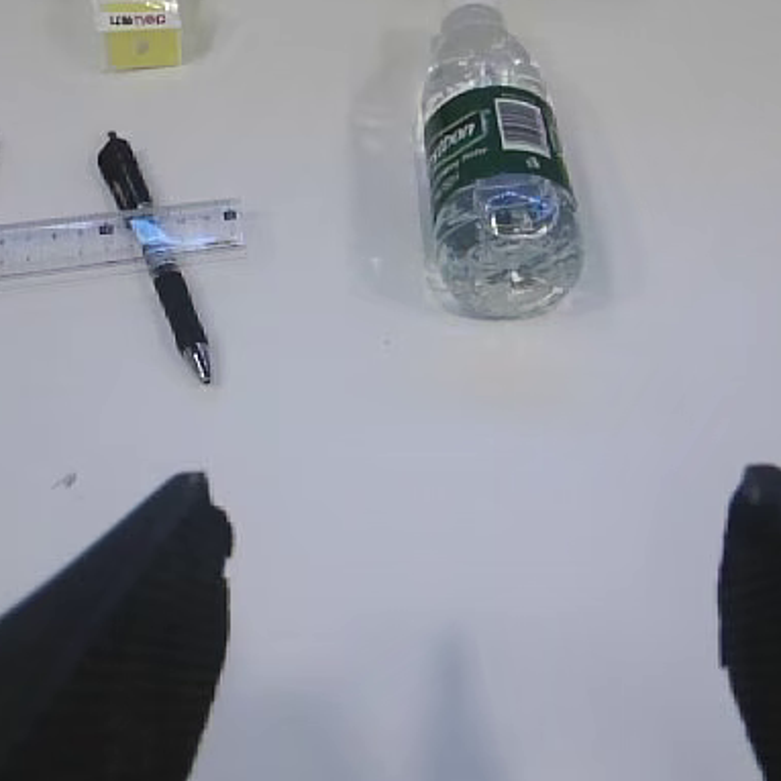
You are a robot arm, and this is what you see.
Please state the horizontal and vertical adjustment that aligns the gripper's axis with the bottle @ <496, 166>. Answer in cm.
The gripper should go 1.6 cm to the right and 4.6 cm down.
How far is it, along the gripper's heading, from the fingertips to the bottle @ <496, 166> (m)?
0.277 m from the fingertips.
